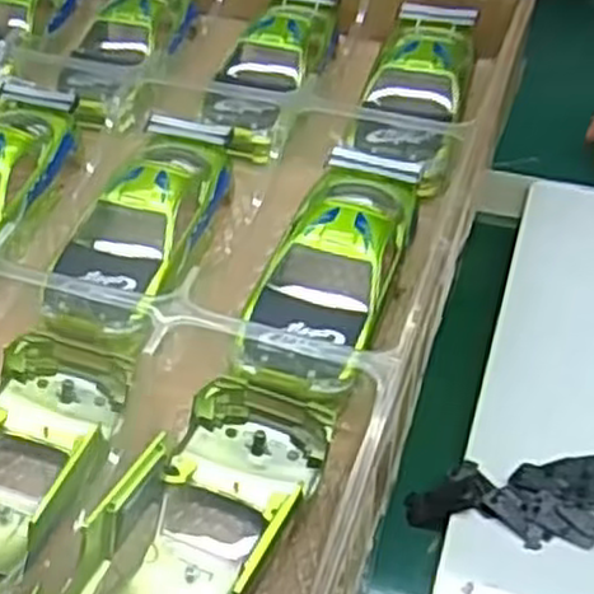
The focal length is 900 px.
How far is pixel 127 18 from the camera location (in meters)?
0.516

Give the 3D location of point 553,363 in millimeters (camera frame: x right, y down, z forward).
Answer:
(138, 39, 523)

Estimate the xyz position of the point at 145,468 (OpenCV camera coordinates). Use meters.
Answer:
(-0.050, 0.057, 0.290)

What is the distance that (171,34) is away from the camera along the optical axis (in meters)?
0.526

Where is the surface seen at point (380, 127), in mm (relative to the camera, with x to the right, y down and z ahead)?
(38, -80, 465)

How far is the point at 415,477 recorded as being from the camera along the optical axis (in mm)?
465

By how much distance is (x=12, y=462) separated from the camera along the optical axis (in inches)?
12.64

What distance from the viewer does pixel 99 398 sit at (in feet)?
1.103

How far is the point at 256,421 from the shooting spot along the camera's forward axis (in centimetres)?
33.4

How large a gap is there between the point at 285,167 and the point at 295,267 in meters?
0.077

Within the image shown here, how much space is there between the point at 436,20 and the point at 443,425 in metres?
0.221

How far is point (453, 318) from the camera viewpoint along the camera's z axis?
0.554 metres

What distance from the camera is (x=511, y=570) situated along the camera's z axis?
1.422 feet

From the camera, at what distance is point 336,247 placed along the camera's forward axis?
37.6 centimetres

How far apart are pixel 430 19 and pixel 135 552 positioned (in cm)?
35.9

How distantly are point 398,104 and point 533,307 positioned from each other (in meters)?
0.148
